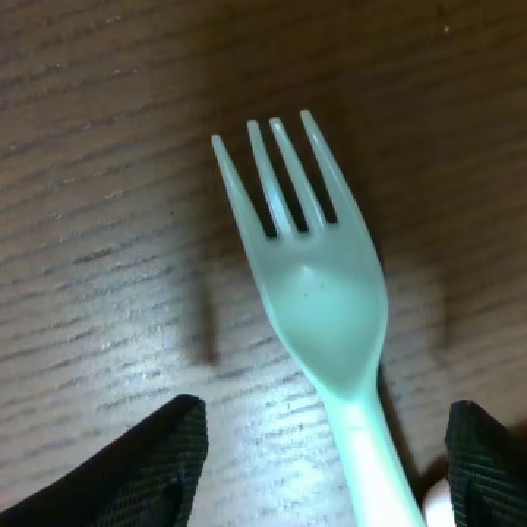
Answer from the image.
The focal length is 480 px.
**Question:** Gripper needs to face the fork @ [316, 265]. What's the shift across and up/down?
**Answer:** 0.1 centimetres left; 2.9 centimetres up

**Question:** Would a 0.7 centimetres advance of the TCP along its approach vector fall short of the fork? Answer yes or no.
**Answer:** yes

